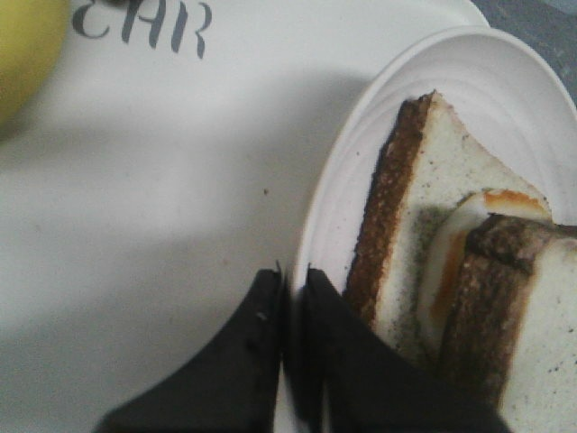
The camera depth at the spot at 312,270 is 12 centimeters.
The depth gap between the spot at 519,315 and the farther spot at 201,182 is 6 centimeters.
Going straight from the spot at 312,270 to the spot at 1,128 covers 12 centimeters.
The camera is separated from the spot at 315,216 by 11 centimeters.
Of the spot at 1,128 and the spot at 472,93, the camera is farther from the spot at 472,93.
